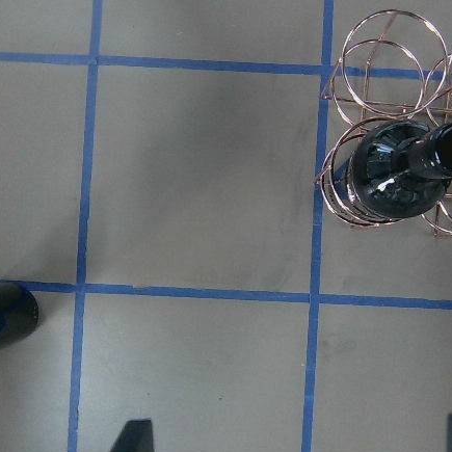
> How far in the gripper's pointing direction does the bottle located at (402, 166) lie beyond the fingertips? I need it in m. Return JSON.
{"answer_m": 0.154}
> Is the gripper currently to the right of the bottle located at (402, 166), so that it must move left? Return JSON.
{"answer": false}
